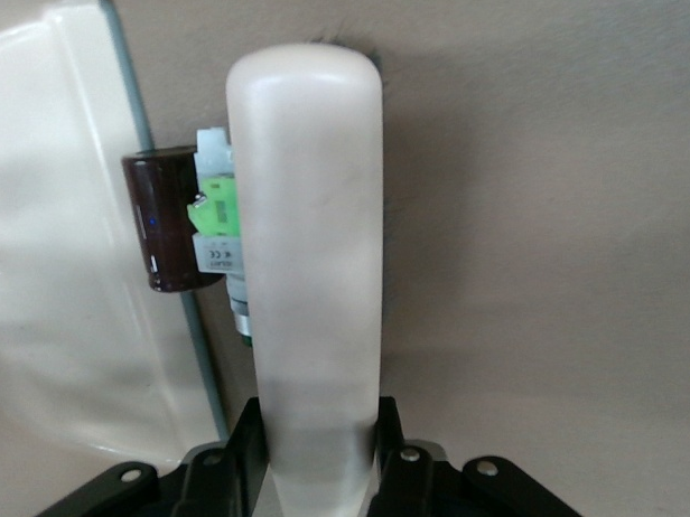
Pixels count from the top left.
**Question:** Which one is farther, camera-wise: point (x=164, y=120) or the brush at (x=307, y=214)? Answer in JSON.
**Answer:** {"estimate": "point (x=164, y=120)"}

**Question:** How far does point (x=165, y=510) lie from the point of view of this shot? Answer in inches. Answer in JSON.
**Answer:** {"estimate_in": 4.1}

**Question:** What depth would a depth sensor at the camera report for point (x=280, y=127)? Answer in inches. Answer in JSON.
**Answer:** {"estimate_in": 3.9}

**Question:** Give me the depth of point (x=38, y=480). Answer in inches. Answer in JSON.
**Answer:** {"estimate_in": 11.0}

**Question:** please estimate depth for point (x=641, y=500)
Answer in inches. Answer in JSON.
**Answer:** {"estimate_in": 7.2}

**Question:** Can you tell how far point (x=611, y=439) is from the camera? Answer in inches. Answer in JSON.
**Answer:** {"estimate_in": 6.9}

**Question:** what is distance between the brush at (x=307, y=214) and point (x=641, y=500)
Answer in inches. Answer in JSON.
**Answer:** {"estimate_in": 7.6}

**Question:** Point (x=218, y=37) is how far from the camera? Answer in inches. Answer in JSON.
**Answer:** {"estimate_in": 6.1}

